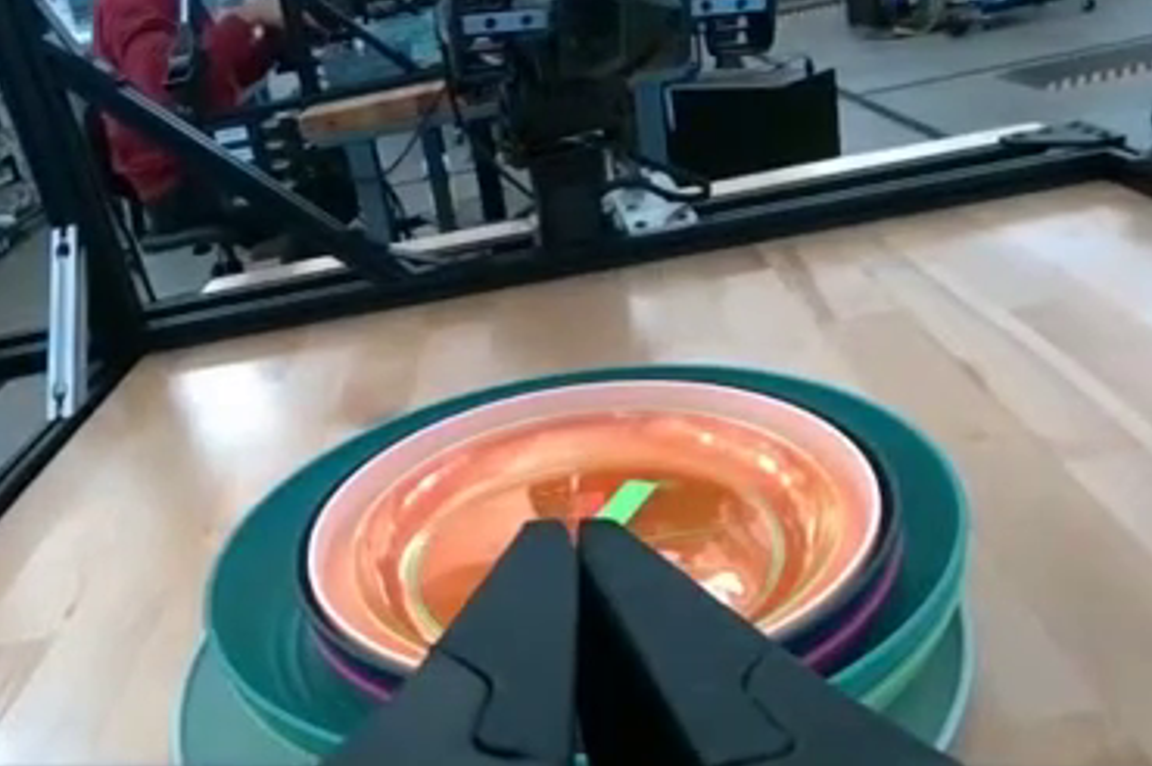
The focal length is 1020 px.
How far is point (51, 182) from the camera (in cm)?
72.6
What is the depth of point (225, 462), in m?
0.571
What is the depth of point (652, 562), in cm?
9.1
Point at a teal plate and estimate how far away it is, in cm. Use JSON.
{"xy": [228, 742], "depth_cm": 33.4}
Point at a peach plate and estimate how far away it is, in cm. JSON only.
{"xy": [761, 512], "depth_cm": 32.6}
